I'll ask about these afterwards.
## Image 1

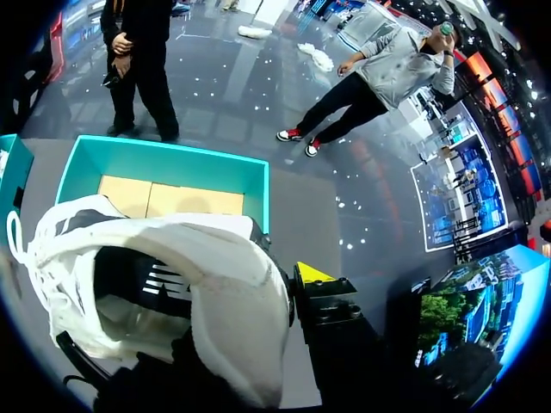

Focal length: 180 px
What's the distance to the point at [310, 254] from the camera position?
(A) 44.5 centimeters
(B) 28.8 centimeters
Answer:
(A) 44.5 centimeters
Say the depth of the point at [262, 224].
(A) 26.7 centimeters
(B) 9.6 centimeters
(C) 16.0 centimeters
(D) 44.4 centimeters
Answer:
(A) 26.7 centimeters
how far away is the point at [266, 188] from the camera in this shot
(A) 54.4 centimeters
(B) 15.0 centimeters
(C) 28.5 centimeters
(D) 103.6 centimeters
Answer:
(C) 28.5 centimeters
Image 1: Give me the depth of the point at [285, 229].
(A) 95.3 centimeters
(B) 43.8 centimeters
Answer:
(B) 43.8 centimeters
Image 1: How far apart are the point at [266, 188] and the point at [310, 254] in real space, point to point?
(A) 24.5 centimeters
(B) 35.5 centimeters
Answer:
(A) 24.5 centimeters
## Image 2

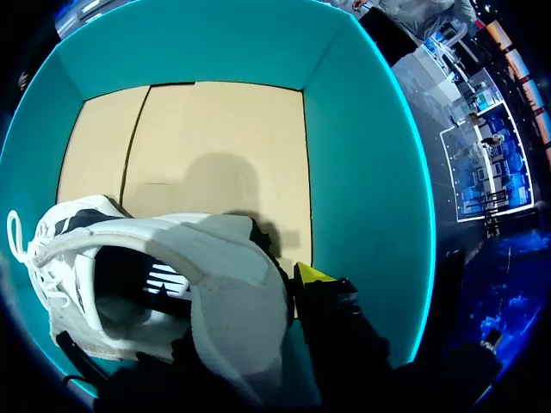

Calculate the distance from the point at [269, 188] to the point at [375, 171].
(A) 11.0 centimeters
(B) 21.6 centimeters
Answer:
(A) 11.0 centimeters
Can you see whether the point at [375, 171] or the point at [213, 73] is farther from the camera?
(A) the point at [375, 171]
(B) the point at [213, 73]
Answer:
(B) the point at [213, 73]
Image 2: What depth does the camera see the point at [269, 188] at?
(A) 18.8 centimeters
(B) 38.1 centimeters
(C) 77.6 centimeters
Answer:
(A) 18.8 centimeters
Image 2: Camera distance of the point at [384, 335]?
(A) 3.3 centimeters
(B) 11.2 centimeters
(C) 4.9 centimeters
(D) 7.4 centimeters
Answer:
(D) 7.4 centimeters
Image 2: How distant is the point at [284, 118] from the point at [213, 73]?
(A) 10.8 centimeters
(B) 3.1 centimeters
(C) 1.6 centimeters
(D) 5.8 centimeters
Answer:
(A) 10.8 centimeters
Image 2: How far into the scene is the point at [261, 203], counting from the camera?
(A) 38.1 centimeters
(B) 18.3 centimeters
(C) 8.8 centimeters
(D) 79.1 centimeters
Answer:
(B) 18.3 centimeters
